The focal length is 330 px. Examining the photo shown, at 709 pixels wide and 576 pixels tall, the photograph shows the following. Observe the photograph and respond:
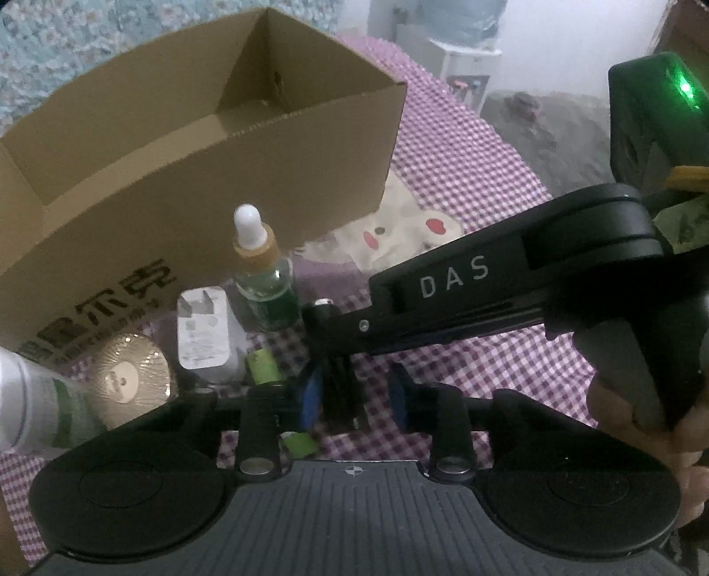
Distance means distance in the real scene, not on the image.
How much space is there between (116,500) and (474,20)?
1109 millimetres

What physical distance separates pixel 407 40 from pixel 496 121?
1.920 ft

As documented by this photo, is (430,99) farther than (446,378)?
Yes

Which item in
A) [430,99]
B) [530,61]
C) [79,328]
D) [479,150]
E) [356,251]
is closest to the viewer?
[79,328]

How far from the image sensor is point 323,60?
0.208 m

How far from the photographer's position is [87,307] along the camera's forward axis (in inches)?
5.91

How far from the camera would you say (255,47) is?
265 millimetres

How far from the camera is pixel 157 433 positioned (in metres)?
0.065

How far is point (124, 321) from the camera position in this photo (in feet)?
0.601

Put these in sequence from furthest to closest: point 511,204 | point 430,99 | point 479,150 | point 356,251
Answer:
point 430,99
point 479,150
point 511,204
point 356,251

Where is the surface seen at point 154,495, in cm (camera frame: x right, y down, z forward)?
(-3.8, 3.9, 4.6)

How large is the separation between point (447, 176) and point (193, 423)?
0.938ft

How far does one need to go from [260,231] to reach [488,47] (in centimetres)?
108.6

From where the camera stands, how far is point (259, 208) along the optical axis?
7.08 inches

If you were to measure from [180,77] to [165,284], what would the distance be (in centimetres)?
22.7

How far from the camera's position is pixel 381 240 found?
24.8 cm

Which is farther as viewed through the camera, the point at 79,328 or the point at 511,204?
the point at 511,204

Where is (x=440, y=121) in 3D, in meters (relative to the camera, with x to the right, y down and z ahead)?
(0.095, -0.192, 0.331)

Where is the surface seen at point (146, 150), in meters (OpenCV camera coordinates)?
(-0.223, -0.151, 0.279)

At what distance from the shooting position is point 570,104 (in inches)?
57.73

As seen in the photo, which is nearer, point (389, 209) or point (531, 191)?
point (389, 209)

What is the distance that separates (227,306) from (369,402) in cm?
10.0

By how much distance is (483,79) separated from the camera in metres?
0.889
